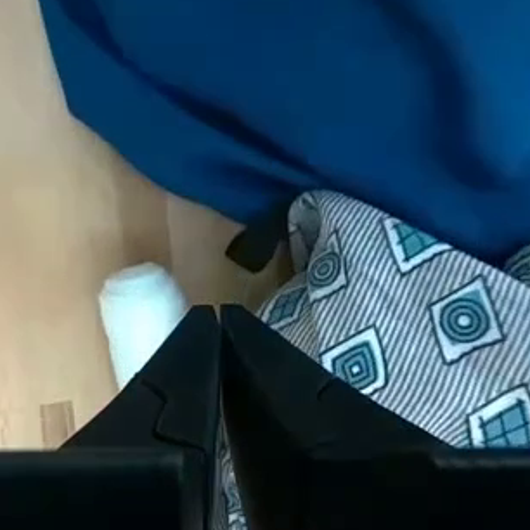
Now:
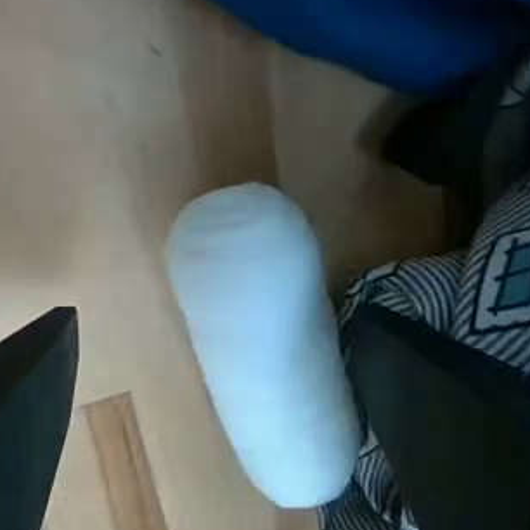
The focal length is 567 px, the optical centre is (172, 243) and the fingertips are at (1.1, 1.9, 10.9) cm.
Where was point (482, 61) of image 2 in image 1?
[267, 204]
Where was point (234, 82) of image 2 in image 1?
[148, 209]
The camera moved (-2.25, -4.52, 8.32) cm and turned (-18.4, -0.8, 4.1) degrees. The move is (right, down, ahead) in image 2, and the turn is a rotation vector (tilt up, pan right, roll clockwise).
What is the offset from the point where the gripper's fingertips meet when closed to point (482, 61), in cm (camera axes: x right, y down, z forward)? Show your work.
In image 1: (267, 204)
Lens distortion: small
With the camera's turn undone = (267, 204) rotated by (18.4, 0.8, -4.1) degrees = (273, 2)
Parallax in x = 273 - 482 = -209 px
Pixels from centre = 273 - 172 = 101 px
Depth = (focal length * move right - pixels from centre * move ahead) / parallax = (567 * (-2.25) - 101 * 8.32) / (-209) = (-1275.75 - 840.32) / (-209) = -2116.07 / (-209) = 10.1 cm
Right of the camera = (x - centre x) * depth / focal length = (482 - 172) * 10.1 / 567 = 5.5 cm
Down from the camera = (y - centre y) * depth / focal length = (61 - 243) * 10.1 / 567 = -3.2 cm
Offset = (right, down, depth) - fingertips = (5.5, -3.2, 10.1) - (1.1, 1.9, 10.9) = (4.4, -5.1, -0.8) cm
Is that point where the fingertips would close? no
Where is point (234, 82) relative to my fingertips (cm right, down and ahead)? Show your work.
In image 1: (148, 209)
Lens distortion: small
With the camera's turn undone = (148, 209) rotated by (18.4, 0.8, -4.1) degrees = (145, 18)
Parallax in x = 145 - 234 = -89 px
Pixels from centre = 145 - 172 = -27 px
Depth = (focal length * move right - pixels from centre * move ahead) / parallax = (567 * (-2.25) - (-27) * 8.32) / (-89) = (-1275.75 - (-224.64)) / (-89) = -1051.11 / (-89) = 11.8 cm
Right of the camera = (x - centre x) * depth / focal length = (234 - 172) * 11.8 / 567 = 1.3 cm
Down from the camera = (y - centre y) * depth / focal length = (82 - 243) * 11.8 / 567 = -3.4 cm
Offset = (right, down, depth) - fingertips = (1.3, -3.4, 11.8) - (1.1, 1.9, 10.9) = (0.2, -5.3, 0.9) cm
Is that point where the fingertips would close? no
